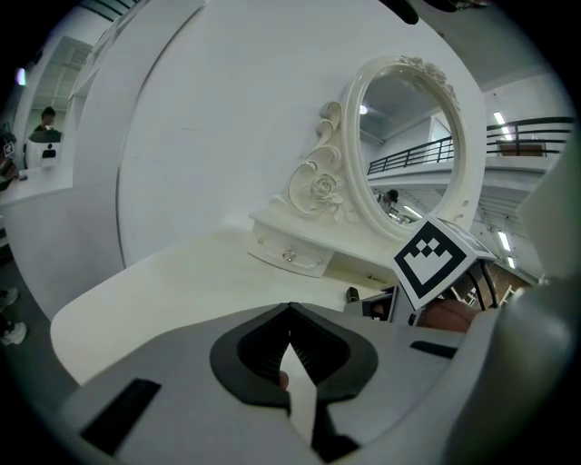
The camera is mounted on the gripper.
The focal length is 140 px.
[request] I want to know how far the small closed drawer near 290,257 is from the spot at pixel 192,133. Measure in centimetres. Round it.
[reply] 48 centimetres
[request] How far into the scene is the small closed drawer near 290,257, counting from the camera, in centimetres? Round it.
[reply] 26 centimetres
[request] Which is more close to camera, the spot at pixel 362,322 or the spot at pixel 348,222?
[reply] The spot at pixel 362,322
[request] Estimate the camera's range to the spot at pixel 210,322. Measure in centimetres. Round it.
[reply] 7 centimetres
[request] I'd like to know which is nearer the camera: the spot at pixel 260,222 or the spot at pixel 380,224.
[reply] The spot at pixel 260,222
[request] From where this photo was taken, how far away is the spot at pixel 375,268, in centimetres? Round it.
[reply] 39 centimetres
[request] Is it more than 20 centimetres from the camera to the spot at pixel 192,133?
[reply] Yes
